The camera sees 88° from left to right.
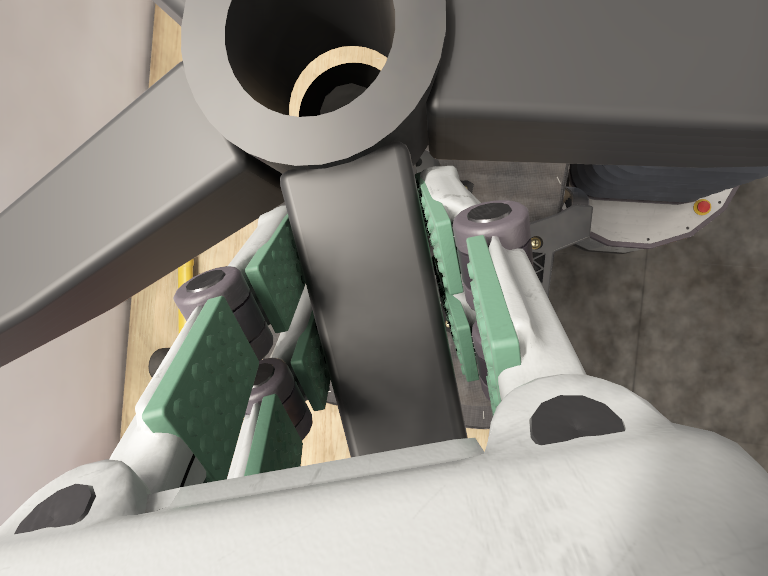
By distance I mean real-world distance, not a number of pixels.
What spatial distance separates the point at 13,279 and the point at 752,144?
23.6 cm

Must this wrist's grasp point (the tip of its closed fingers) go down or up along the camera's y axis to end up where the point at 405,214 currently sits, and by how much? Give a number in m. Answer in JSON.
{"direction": "up", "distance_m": 0.018}

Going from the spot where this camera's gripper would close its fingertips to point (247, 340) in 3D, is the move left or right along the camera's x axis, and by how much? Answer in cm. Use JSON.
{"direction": "left", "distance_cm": 2.8}

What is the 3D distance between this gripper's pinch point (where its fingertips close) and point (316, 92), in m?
0.09

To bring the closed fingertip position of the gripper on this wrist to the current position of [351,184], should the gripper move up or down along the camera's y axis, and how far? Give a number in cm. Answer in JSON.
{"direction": "up", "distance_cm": 2.7}

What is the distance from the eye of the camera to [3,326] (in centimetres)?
13.7

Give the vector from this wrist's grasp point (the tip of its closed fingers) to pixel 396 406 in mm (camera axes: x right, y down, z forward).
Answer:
(7, 38, -12)

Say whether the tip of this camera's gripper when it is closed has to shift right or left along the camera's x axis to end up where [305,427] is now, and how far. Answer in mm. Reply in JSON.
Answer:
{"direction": "left", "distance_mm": 19}

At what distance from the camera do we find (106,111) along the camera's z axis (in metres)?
0.63

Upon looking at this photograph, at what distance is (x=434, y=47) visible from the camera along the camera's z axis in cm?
10.6

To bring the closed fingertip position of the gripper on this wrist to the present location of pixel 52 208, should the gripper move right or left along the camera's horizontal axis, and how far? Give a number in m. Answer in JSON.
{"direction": "left", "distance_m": 0.105}

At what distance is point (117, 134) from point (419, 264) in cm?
10.3

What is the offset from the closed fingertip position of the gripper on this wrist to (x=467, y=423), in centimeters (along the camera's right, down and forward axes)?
(12.4, 20.0, 45.3)

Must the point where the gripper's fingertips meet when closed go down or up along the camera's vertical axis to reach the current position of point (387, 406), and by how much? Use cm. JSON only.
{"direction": "down", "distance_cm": 3.8}

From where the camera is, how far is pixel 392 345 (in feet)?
0.38

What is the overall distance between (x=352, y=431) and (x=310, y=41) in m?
0.14

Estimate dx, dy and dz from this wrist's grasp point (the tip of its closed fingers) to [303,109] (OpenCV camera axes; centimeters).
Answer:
(-3.1, -7.2, 4.0)

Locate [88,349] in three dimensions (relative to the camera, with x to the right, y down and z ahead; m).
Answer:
(-0.473, 0.098, 0.642)

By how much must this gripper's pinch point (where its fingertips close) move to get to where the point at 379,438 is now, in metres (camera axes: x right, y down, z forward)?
(0.002, 0.047, -0.010)

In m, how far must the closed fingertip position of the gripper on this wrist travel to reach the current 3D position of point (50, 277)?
0.11
